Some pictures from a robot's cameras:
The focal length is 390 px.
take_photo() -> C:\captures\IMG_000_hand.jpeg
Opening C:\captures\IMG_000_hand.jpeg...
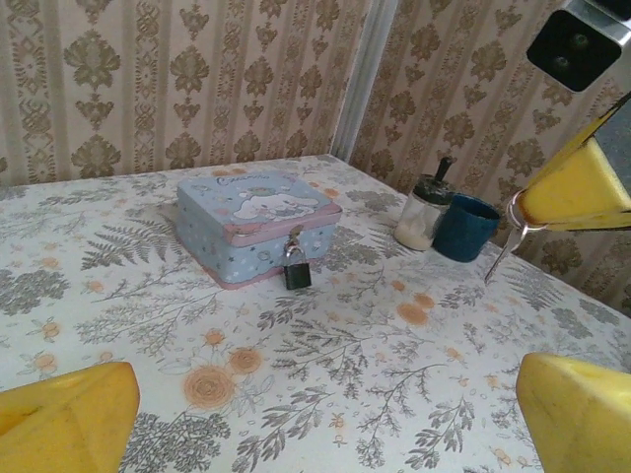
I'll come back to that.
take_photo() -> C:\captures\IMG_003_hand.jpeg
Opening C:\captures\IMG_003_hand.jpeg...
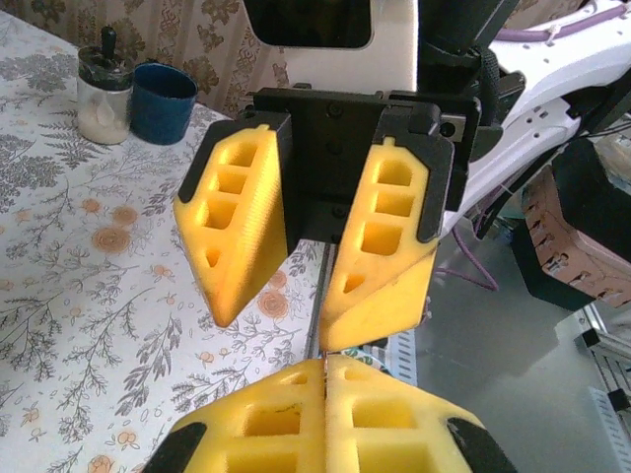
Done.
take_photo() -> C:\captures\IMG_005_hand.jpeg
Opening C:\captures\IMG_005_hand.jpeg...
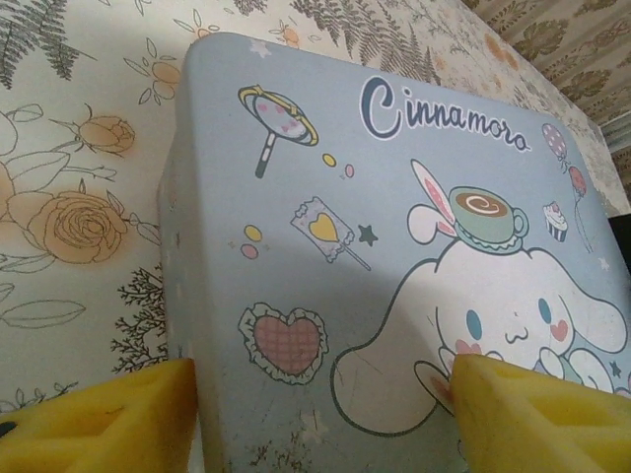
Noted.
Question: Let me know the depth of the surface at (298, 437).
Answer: 7.5 centimetres.

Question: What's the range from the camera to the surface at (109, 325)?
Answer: 12.7 centimetres.

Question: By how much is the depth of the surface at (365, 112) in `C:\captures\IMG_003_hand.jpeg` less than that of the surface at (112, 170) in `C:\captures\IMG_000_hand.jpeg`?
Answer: 45.2 centimetres.

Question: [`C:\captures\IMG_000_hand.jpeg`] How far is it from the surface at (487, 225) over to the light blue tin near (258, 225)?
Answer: 36.8 centimetres.

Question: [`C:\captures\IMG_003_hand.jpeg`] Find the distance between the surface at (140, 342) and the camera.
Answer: 38.1 centimetres.

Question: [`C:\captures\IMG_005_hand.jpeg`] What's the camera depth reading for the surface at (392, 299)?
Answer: 9.8 centimetres.

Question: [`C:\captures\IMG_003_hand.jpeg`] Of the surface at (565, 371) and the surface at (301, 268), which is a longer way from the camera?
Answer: The surface at (565, 371).

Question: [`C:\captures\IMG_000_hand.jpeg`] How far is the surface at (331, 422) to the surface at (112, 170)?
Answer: 49.8 centimetres.

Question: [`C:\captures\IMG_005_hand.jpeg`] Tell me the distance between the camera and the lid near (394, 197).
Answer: 10.9 centimetres.

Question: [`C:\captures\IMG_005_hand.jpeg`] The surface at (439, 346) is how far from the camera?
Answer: 10.0 centimetres.

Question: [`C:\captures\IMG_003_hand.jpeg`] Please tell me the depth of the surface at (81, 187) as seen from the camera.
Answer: 46.9 centimetres.

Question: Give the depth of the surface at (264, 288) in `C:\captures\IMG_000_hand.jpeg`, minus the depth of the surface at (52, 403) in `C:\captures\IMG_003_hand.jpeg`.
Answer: 12.5 centimetres.

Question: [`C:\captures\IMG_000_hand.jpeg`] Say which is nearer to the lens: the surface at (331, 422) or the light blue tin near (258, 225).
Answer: The surface at (331, 422).

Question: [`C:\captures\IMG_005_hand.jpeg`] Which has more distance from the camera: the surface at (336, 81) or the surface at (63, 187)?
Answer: The surface at (63, 187).

